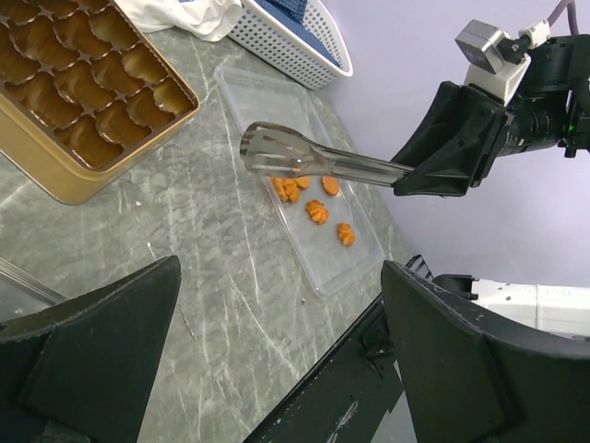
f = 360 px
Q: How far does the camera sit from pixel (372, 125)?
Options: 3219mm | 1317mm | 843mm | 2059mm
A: 843mm
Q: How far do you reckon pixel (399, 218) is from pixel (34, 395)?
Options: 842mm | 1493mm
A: 842mm
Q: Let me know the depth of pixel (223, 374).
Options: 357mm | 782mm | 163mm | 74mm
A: 357mm
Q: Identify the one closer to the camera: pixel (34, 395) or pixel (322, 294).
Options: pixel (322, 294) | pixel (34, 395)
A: pixel (34, 395)
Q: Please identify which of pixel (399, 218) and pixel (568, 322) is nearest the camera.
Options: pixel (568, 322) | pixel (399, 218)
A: pixel (568, 322)
